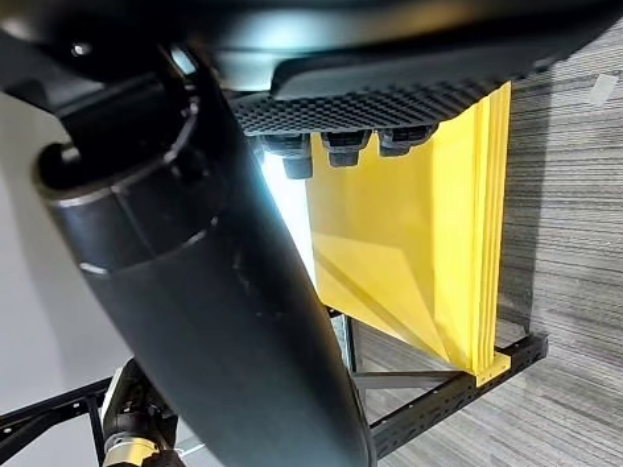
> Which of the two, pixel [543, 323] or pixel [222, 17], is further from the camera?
pixel [543, 323]
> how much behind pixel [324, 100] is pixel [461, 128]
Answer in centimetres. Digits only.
48.8
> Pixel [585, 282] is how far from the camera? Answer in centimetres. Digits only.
66.3
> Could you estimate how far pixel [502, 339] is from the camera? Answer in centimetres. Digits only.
80.2
